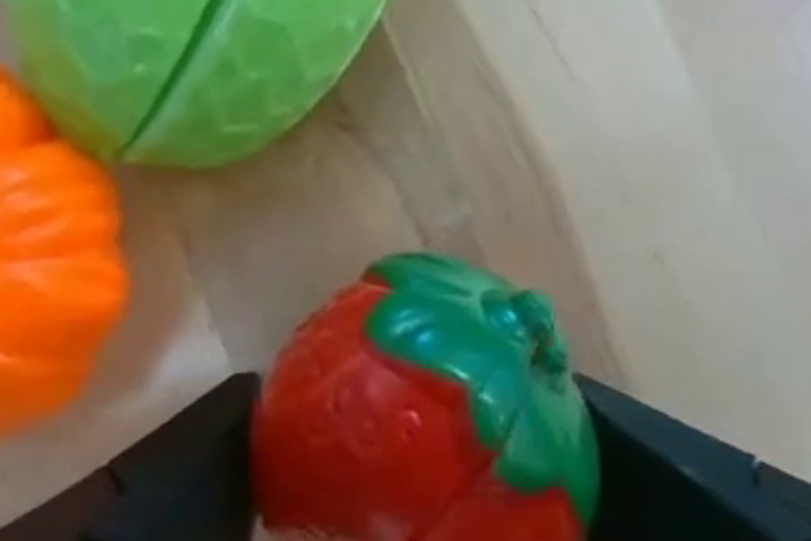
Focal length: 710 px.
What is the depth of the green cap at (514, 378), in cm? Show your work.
True size ≈ 3.4 cm
Edges: (399, 255), (599, 469)
Apparent size = √((599 − 399)² + (469 − 255)²) = 293 px
Depth = focal length × true size ÷ apparent size = 710 × 3.4 ÷ 293 = 8.2 cm
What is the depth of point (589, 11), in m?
0.12
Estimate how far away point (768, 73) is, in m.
0.12
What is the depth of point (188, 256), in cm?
11.3
